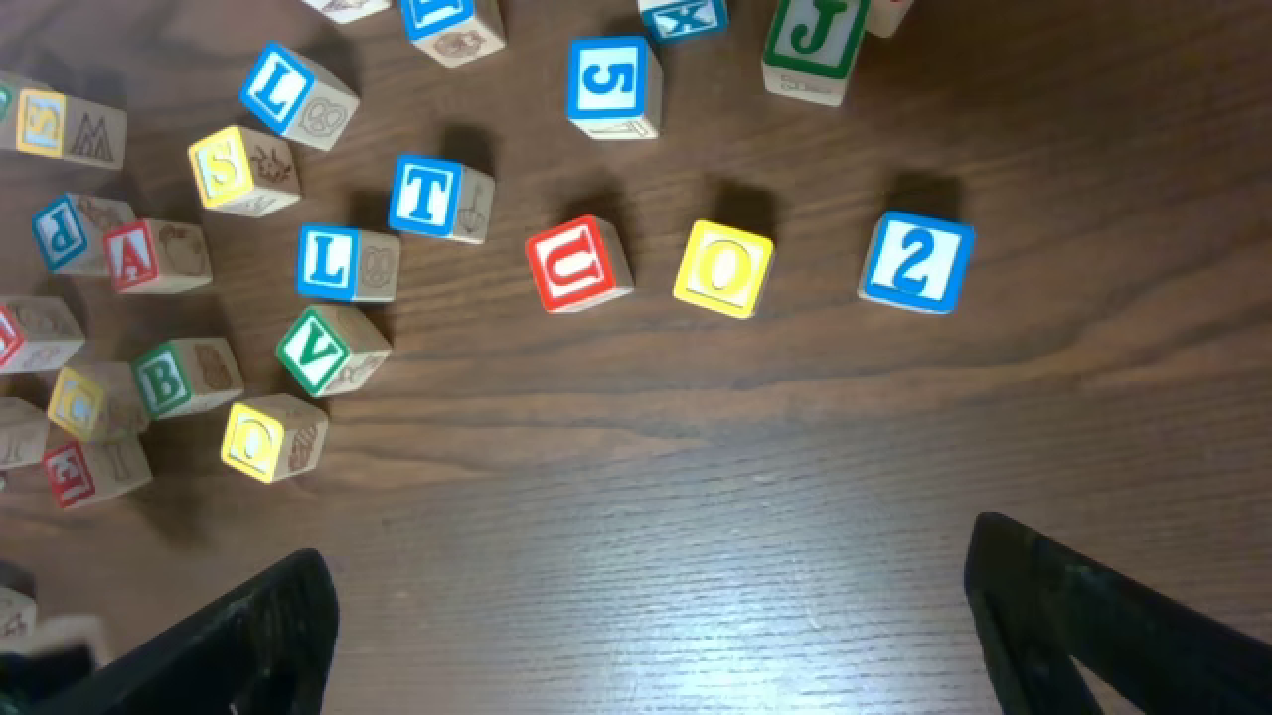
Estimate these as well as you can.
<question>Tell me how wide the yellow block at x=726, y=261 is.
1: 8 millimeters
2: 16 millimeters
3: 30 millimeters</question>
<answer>3</answer>
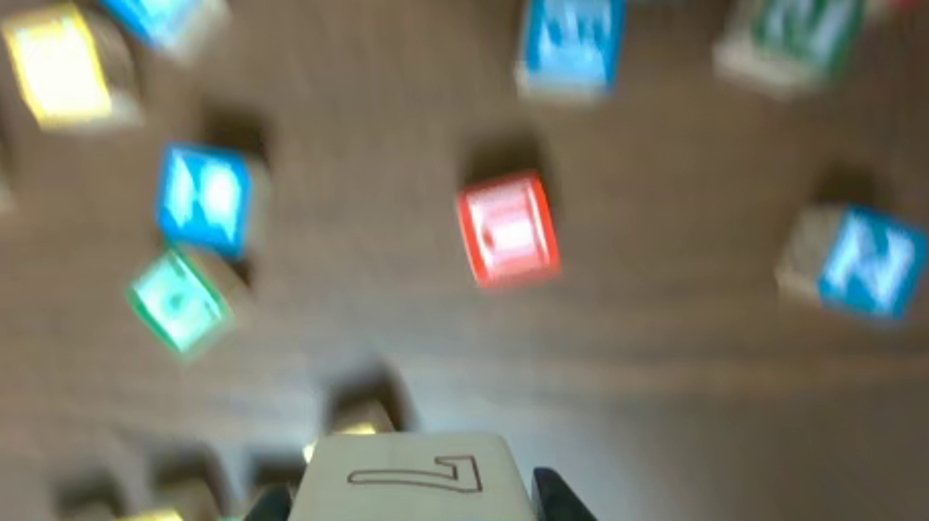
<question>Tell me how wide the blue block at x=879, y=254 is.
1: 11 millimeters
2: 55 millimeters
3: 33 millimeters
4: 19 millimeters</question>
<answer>3</answer>
